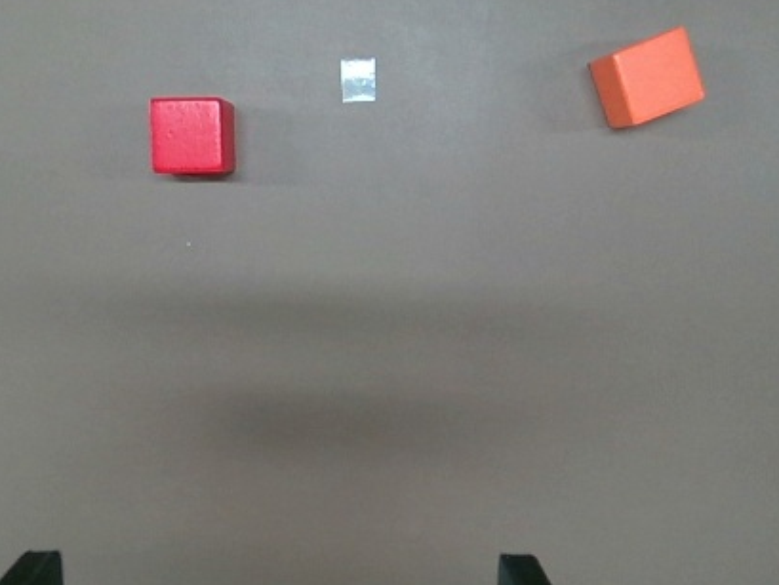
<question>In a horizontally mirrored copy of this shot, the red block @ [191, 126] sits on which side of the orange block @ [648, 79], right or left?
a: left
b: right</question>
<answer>b: right</answer>
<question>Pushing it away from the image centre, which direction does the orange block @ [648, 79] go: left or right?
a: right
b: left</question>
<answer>a: right</answer>
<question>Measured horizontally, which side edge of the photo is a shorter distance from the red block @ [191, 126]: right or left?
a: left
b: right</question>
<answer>a: left</answer>
